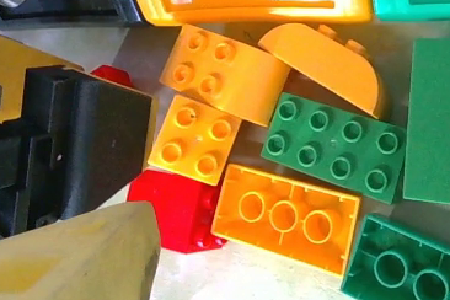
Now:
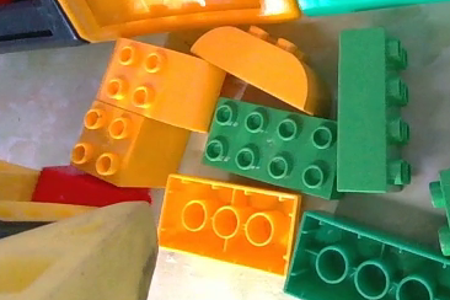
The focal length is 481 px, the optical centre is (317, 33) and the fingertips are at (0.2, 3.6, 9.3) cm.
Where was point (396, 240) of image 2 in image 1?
out of view
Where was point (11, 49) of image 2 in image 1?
[71, 24]
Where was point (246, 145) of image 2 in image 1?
[309, 143]
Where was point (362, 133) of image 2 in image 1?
[431, 143]
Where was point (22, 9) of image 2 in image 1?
out of view
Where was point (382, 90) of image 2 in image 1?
out of view
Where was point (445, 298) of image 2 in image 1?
out of view
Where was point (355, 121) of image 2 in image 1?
[426, 130]
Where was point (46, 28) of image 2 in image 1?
[111, 8]
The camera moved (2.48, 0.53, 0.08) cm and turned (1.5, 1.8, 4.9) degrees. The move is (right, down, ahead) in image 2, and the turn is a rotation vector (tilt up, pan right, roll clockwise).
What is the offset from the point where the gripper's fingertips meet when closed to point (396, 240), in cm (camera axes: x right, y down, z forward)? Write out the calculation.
Match in image 1: out of view, so can't triangulate
Estimated depth ≈ 17.7 cm
Right of the camera = (x - centre x) * depth / focal length = (396 - 317) * 17.7 / 481 = 2.9 cm
Down from the camera = (y - centre y) * depth / focal length = (240 - 33) * 17.7 / 481 = 7.6 cm
Offset = (right, down, depth) - fingertips = (2.9, 7.6, 17.7) - (0.2, 3.6, 9.3) = (2.7, 4.0, 8.4) cm
If I closed now, would that point be between the fingertips? no
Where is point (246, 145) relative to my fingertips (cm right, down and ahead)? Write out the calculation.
Match in image 1: (309, 143)
Lens distortion: small
With the camera's turn undone = (309, 143) rotated by (-1.5, -1.8, -4.9) degrees = (304, 157)
Disparity in x = 304 - 246 = 58 px
Pixels from centre = 304 - 317 = -13 px
Depth = (focal length * move right - pixels from centre * move ahead) / disparity = (481 * 2.48 - (-13) * 0.08) / 58 = (1192.88 - (-1.04)) / 58 = 1193.92 / 58 = 20.6 cm
Right of the camera = (x - centre x) * depth / focal length = (246 - 317) * 20.6 / 481 = -3.0 cm
Down from the camera = (y - centre y) * depth / focal length = (145 - 33) * 20.6 / 481 = 4.8 cm
Offset = (right, down, depth) - fingertips = (-3.0, 4.8, 20.6) - (0.2, 3.6, 9.3) = (-3.2, 1.2, 11.3) cm
If I closed now, would that point be between the fingertips? no
